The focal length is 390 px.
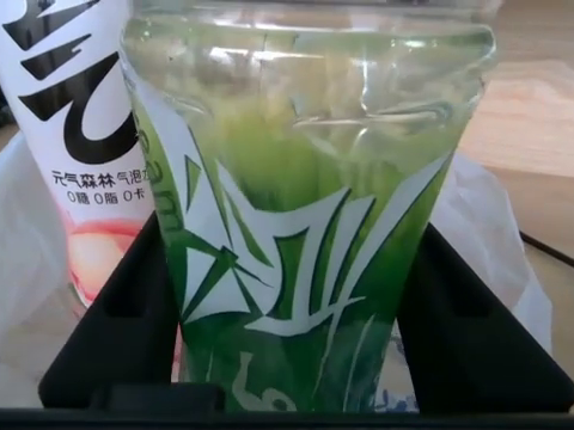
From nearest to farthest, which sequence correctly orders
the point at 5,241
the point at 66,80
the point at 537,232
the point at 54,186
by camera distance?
the point at 66,80 → the point at 54,186 → the point at 5,241 → the point at 537,232

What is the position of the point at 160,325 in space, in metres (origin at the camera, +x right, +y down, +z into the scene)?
(-0.026, 0.023, 0.079)

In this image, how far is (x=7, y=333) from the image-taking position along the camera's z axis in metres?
0.16

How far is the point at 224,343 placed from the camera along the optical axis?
0.08 metres

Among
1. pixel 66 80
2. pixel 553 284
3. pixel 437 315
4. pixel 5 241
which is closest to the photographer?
pixel 437 315

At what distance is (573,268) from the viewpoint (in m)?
0.28

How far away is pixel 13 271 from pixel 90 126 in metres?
0.09

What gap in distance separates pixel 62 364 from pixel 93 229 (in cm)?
7.7

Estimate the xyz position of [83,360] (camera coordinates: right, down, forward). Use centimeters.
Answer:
(-3.7, 2.6, 6.8)

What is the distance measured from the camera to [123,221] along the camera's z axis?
134 millimetres

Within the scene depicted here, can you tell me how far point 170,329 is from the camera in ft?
0.28

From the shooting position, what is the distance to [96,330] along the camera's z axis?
7.5 cm

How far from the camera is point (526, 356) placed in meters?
0.07

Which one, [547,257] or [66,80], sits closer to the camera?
[66,80]

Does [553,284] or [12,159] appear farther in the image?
[553,284]

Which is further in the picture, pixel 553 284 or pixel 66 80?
pixel 553 284

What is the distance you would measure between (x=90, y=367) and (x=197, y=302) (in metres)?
0.02

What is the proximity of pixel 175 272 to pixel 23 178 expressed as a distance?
0.12 meters

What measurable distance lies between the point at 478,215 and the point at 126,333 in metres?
0.19

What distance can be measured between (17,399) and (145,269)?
118mm

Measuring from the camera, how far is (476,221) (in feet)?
0.69

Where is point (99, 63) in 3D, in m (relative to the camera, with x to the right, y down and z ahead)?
(-0.051, -0.041, 0.103)

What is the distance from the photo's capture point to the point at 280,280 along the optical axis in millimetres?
76
